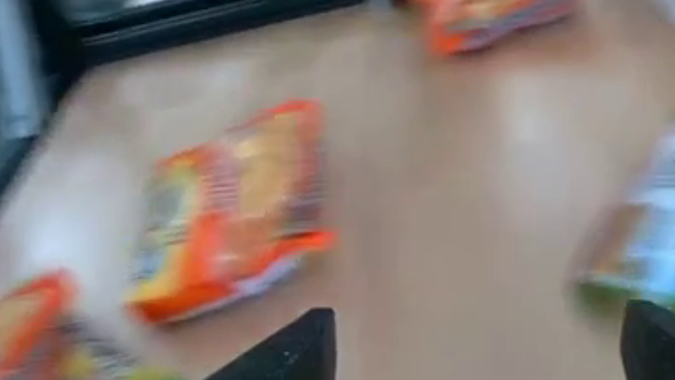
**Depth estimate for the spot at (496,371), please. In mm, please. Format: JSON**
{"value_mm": 249}

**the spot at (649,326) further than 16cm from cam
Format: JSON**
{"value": false}

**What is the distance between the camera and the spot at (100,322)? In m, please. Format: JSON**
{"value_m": 0.351}

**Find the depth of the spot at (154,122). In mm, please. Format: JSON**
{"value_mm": 517}

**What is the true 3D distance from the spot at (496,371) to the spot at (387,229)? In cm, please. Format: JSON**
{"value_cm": 11.3}

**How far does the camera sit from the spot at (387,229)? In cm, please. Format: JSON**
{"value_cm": 33.9}

